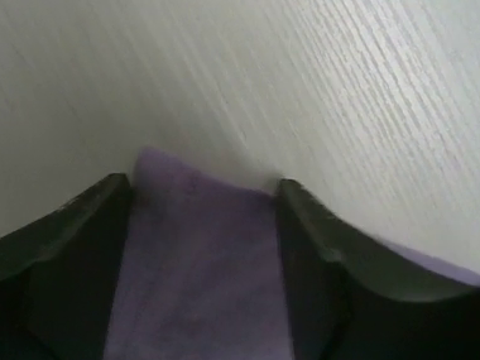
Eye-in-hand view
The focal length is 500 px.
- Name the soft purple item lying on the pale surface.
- a piece of fabric
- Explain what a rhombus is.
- A rhombus is a four-sided flat shape whose sides are all the same length.
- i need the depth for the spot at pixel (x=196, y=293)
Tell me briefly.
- Maybe 15.6 cm.
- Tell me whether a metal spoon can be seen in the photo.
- No, there isn't one.
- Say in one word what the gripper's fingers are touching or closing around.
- cloth
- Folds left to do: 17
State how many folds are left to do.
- 17 folds
